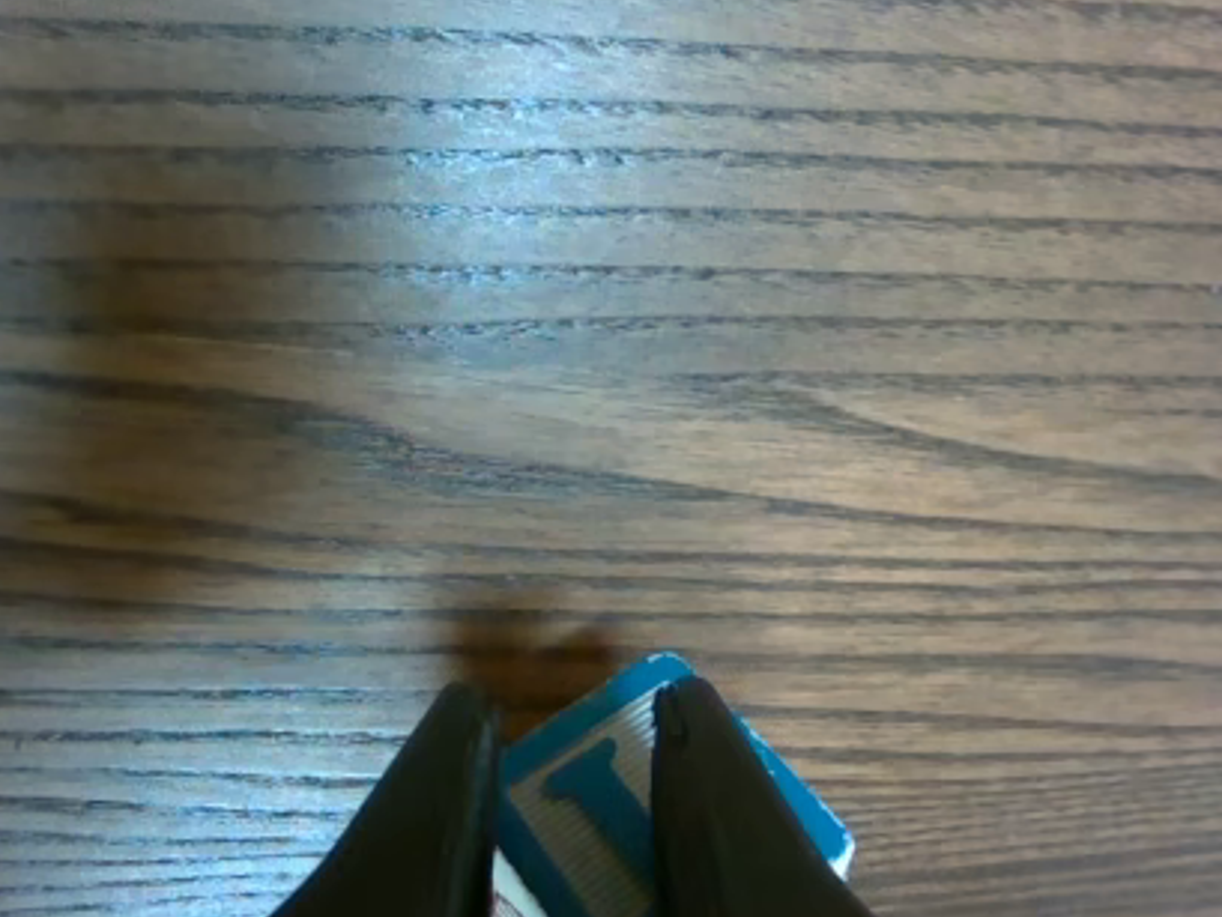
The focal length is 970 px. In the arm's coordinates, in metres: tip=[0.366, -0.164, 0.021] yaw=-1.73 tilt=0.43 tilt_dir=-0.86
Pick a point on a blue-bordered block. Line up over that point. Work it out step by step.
Blue-bordered block: pixel (575, 810)
Where the gripper would land: (490, 627)
Offset right in the picture ≈ 0.001 m
Offset up in the picture ≈ -0.006 m
Picture right, in the arm's axes = (cos(yaw), sin(yaw)) = (cos(-1.73), sin(-1.73)) = (-0.159, -0.987)
Picture up, in the arm's axes = (-sin(yaw), cos(yaw)) = (0.987, -0.159)
Move = offset right · picture right + offset up · picture up = 0.001 · (-0.159, -0.987) + (-0.006) · (0.987, -0.159) = (-0.006, 0.000) m
Target = tip + move = (0.366, -0.164) + (-0.006, 0.000) = (0.360, -0.164) m
Distance to move = √((-0.006)² + 0.000²) = 0.006 m
Already lined up (within 0.02 m)? 0.006 < 0.02, so yes
